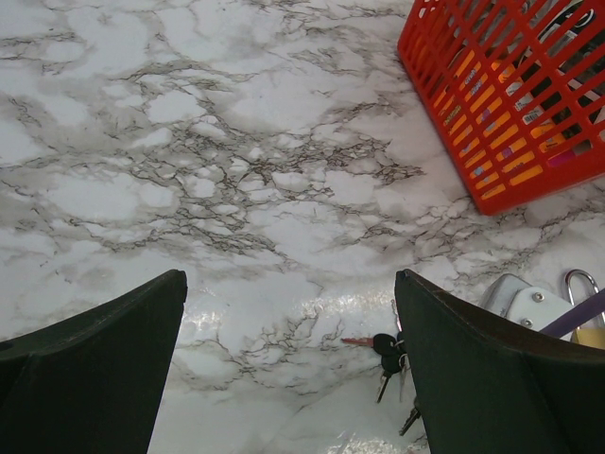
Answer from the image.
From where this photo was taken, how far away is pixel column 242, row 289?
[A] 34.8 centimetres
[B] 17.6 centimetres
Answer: A
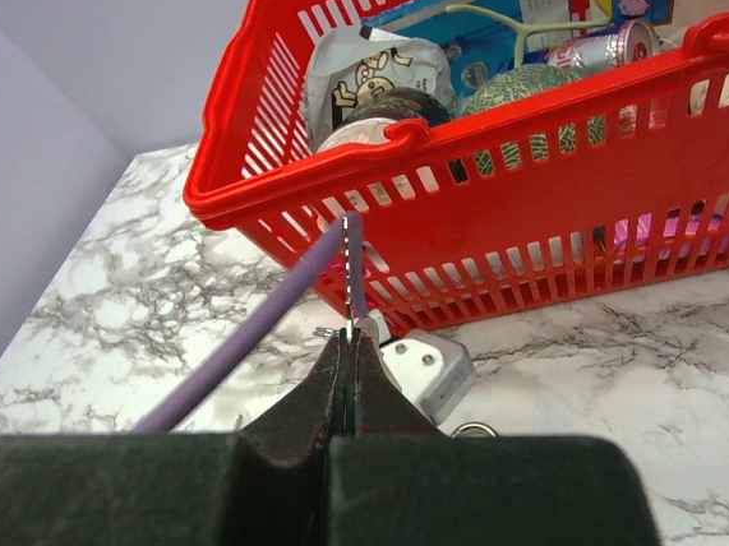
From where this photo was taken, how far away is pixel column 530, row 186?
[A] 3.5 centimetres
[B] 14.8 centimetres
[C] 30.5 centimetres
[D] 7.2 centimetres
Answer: C
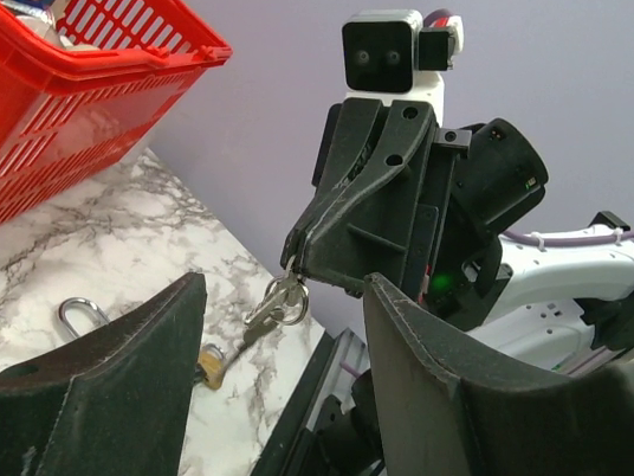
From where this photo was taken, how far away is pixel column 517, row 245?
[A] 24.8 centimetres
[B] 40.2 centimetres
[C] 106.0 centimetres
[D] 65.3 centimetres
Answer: B
